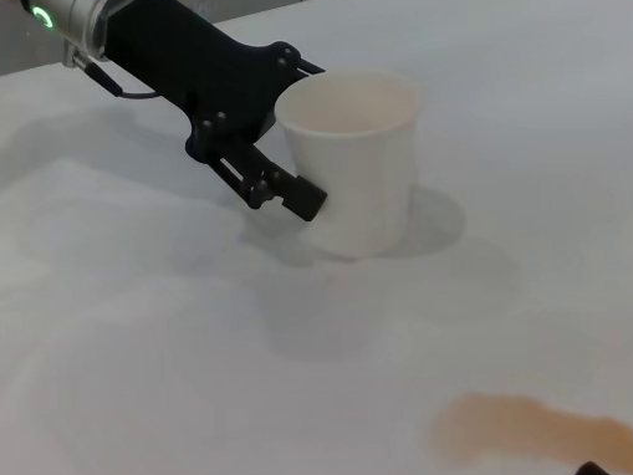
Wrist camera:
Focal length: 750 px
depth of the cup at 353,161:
14.0 in
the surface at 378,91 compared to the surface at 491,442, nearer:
the surface at 491,442
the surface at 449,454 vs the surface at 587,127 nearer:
the surface at 449,454
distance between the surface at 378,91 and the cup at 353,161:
1.8 in
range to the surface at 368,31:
25.6 in
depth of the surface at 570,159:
18.1 in
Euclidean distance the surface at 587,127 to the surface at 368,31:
9.1 in
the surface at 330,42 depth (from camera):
25.1 in
